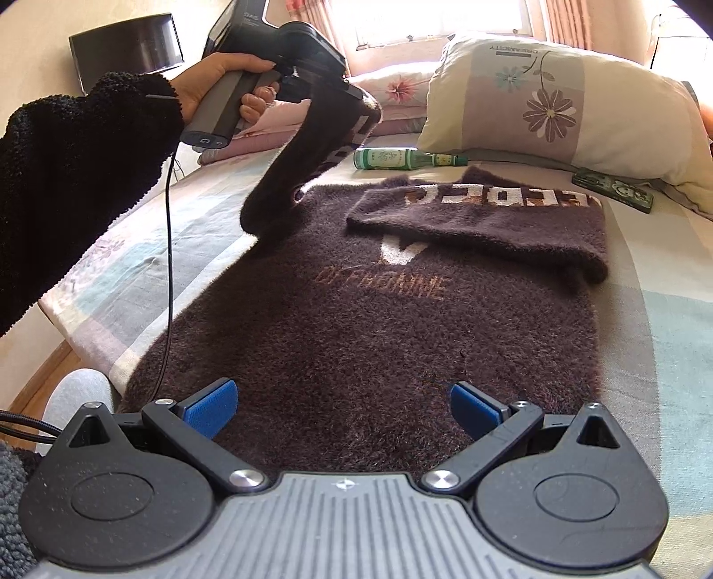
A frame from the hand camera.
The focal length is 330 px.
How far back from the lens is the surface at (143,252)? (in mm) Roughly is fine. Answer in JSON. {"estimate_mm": 704}
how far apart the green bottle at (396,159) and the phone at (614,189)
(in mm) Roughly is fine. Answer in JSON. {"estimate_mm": 469}
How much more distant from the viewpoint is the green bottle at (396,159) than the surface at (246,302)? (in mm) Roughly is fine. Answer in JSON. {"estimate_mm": 267}
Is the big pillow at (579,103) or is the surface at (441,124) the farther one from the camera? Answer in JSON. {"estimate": "surface at (441,124)"}
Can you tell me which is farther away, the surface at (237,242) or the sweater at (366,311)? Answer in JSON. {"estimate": "surface at (237,242)"}
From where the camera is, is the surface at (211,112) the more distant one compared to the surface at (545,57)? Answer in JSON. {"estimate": false}
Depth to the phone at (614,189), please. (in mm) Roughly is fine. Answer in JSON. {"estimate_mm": 440}
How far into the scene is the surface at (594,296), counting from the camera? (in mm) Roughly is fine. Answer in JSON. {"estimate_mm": 285}
